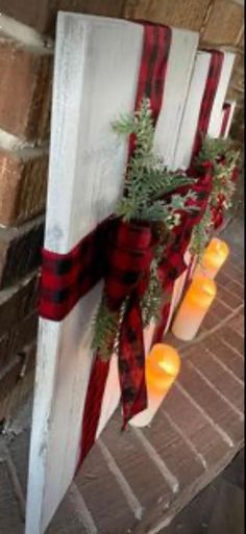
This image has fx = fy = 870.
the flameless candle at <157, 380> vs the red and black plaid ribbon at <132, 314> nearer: red and black plaid ribbon
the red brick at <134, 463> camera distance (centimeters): 113.7
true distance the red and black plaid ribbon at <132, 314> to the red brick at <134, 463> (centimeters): 31.5
